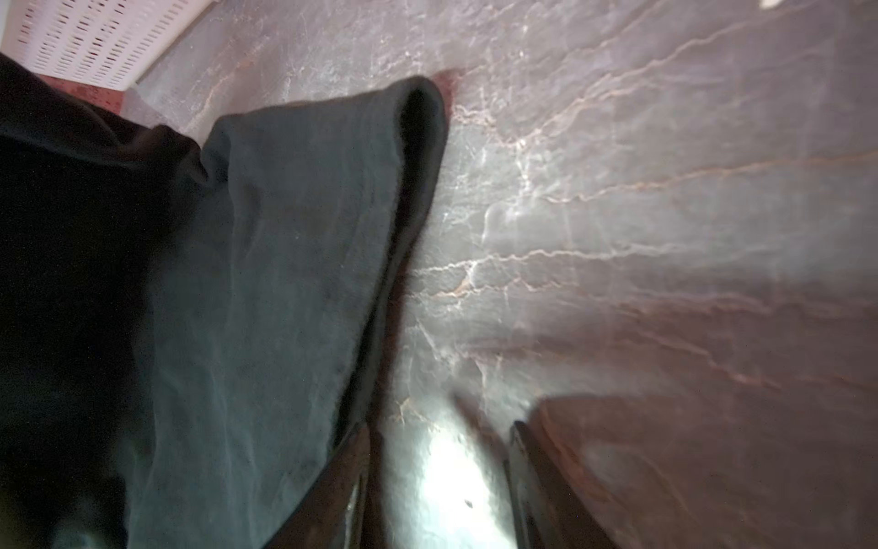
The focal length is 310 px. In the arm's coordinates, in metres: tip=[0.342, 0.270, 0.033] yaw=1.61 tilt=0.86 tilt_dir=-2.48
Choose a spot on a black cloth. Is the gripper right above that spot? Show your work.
Black cloth: pixel (272, 235)
Going straight down, the gripper lands at: (460, 426)
Offset right in the image ≈ -0.093 m
Offset up in the image ≈ 0.077 m
Image right, in the arm's axes = (cos(yaw), sin(yaw)) = (cos(1.61), sin(1.61)) = (-0.039, 0.999)
Image up, in the arm's axes = (-sin(yaw), cos(yaw)) = (-0.999, -0.039)
Move = offset right × image right + offset up × image up = -0.093 × (-0.039, 0.999) + 0.077 × (-0.999, -0.039) = (-0.073, -0.096) m
Target = tip + move = (0.342, 0.270) + (-0.073, -0.096) = (0.269, 0.174) m
Distance to move = √((-0.073)² + (-0.096)²) = 0.121 m
Lined up (within 0.02 m)? 0.121 ≥ 0.02, so no
